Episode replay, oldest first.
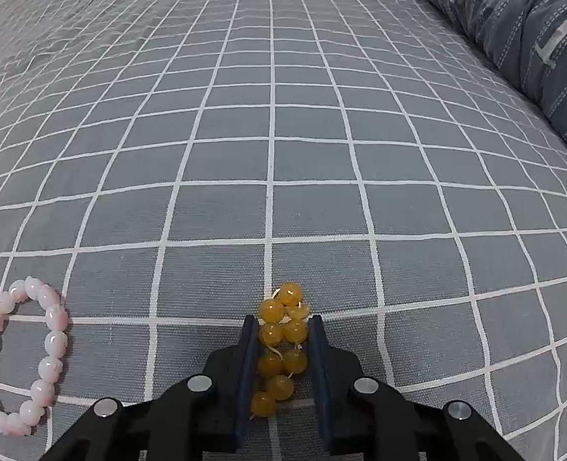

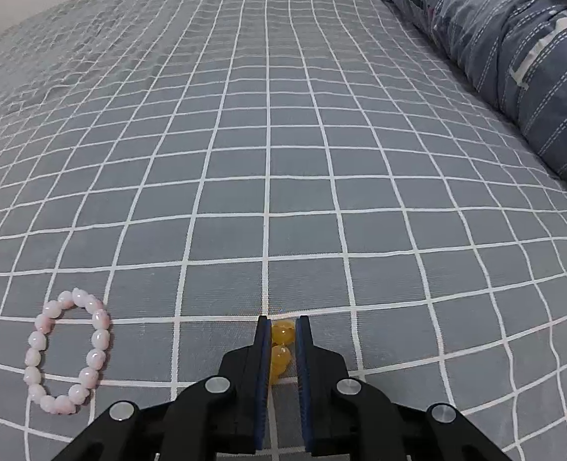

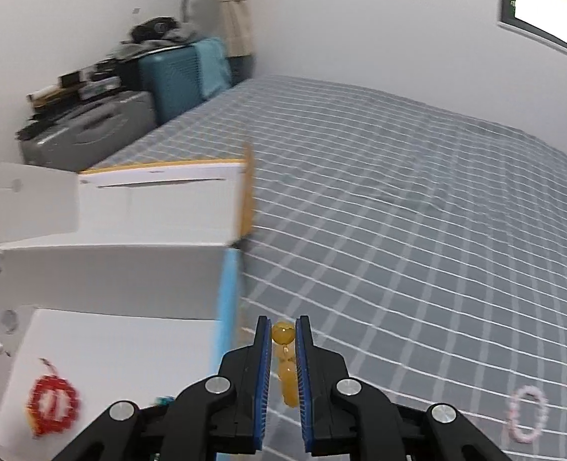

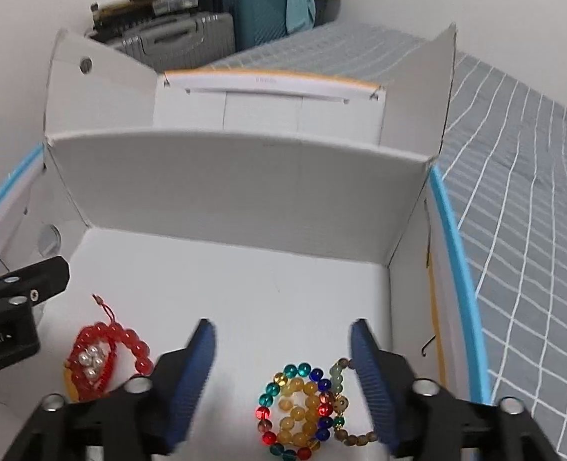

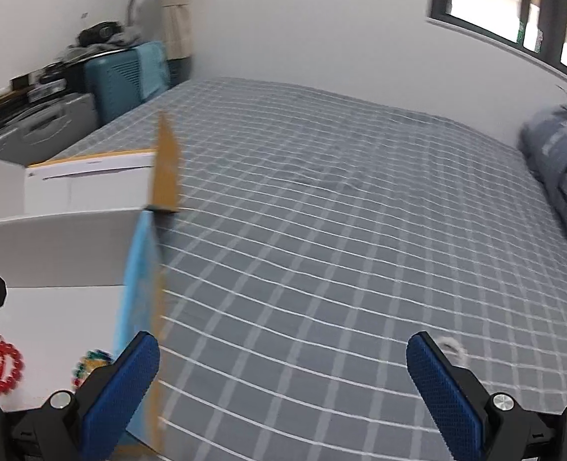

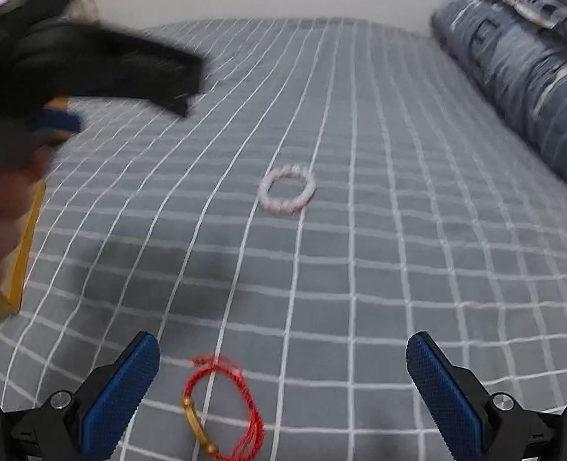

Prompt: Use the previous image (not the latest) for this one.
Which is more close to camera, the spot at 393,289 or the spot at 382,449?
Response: The spot at 382,449

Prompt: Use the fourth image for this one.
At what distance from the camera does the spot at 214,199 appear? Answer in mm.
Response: ~251 mm

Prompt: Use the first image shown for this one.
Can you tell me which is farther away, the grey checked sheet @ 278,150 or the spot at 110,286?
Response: The grey checked sheet @ 278,150

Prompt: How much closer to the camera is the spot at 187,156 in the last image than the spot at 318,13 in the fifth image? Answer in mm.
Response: 550 mm

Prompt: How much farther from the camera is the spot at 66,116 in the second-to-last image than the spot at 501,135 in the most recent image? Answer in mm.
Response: 273 mm

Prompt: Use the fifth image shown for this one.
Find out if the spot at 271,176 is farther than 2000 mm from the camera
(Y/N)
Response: N

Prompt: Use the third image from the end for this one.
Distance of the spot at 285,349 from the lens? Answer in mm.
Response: ~222 mm

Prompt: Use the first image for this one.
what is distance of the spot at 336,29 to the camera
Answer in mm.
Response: ~318 mm

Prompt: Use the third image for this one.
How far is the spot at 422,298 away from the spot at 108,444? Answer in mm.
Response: ~411 mm

